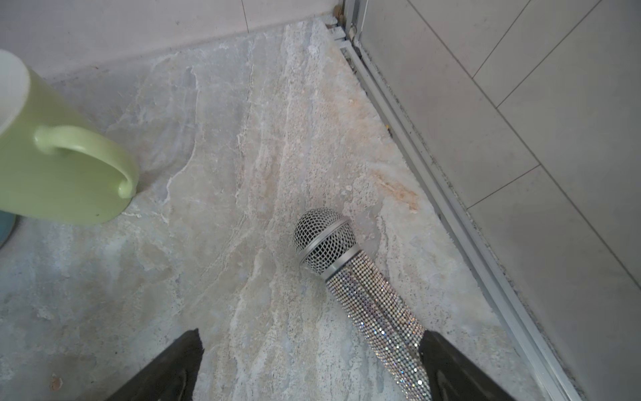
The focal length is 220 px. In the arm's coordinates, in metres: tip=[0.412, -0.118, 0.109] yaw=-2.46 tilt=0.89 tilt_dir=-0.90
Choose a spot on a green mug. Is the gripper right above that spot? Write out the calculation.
Green mug: at (52, 166)
Where the gripper would land: (309, 332)
Error right in the image: about -0.165 m
Error up in the image: about 0.090 m
Image right, in the arm's axes = (cos(yaw), sin(yaw)) = (cos(-2.46), sin(-2.46)) = (-0.777, -0.630)
Image up, in the arm's axes = (-sin(yaw), cos(yaw)) = (0.630, -0.777)
Move = error right * image right + error up * image up = -0.165 * (-0.777, -0.630) + 0.090 * (0.630, -0.777) = (0.185, 0.034) m
Target = tip + move = (0.412, -0.118) + (0.185, 0.034) = (0.597, -0.084) m
Length of the move = sqrt(0.185^2 + 0.034^2) = 0.188 m
Lined up (within 0.02 m)? 0.188 >= 0.02, so no
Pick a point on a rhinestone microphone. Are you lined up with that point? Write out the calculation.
Rhinestone microphone: at (361, 288)
Where the gripper would land: (309, 332)
Error right in the image: about 0.033 m
Error up in the image: about 0.027 m
Image right, in the arm's axes = (cos(yaw), sin(yaw)) = (cos(-2.46), sin(-2.46)) = (-0.777, -0.630)
Image up, in the arm's axes = (-sin(yaw), cos(yaw)) = (0.630, -0.777)
Move = error right * image right + error up * image up = 0.033 * (-0.777, -0.630) + 0.027 * (0.630, -0.777) = (-0.009, -0.042) m
Target = tip + move = (0.412, -0.118) + (-0.009, -0.042) = (0.403, -0.160) m
Length of the move = sqrt((-0.009)^2 + (-0.042)^2) = 0.043 m
Lined up (within 0.02 m)? 0.043 >= 0.02, so no
